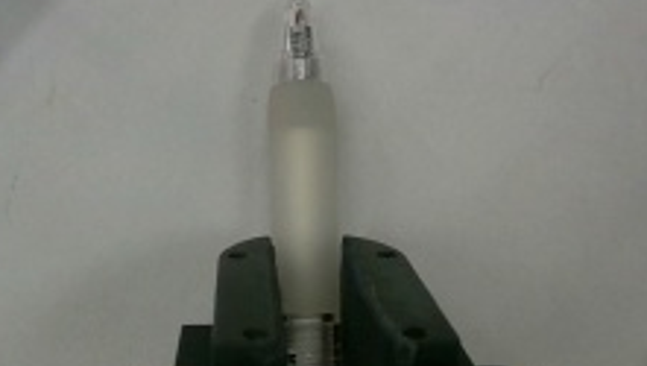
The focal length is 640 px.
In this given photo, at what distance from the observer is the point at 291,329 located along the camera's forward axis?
91mm

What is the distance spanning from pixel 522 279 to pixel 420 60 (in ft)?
0.149

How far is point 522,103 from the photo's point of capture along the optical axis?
4.98 inches

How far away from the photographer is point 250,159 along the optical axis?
120 mm

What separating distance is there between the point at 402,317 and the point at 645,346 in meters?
0.069

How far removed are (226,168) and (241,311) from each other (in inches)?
1.87

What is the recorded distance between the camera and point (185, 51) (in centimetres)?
12.2

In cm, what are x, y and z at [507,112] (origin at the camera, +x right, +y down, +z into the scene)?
(3.4, -1.3, 12.6)

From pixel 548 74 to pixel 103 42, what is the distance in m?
0.085

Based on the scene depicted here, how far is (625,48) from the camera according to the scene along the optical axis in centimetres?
13.0

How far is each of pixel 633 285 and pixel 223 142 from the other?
3.17 inches

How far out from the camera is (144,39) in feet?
0.400

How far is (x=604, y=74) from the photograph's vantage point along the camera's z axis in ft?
0.422

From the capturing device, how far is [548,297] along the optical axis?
0.120 metres

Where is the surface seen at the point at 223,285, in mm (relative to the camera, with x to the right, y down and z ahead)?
(-13, 14, 83)

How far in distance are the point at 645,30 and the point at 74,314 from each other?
0.120 m

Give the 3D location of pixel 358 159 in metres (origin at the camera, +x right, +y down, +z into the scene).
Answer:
(0.006, -0.004, 0.122)

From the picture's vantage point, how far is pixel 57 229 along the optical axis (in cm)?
11.4
